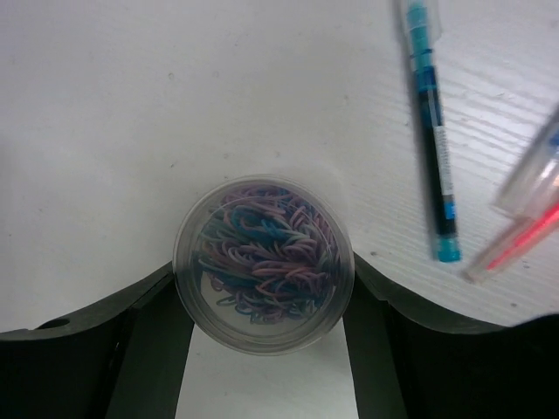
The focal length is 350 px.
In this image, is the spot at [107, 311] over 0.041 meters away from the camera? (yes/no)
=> yes
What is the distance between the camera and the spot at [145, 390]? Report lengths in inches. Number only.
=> 3.5
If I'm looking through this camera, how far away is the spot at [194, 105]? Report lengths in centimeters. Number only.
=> 17.3
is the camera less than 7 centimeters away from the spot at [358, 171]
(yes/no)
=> no
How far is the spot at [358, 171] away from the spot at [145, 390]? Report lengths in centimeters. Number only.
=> 12.1
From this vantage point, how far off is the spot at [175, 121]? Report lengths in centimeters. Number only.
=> 17.6
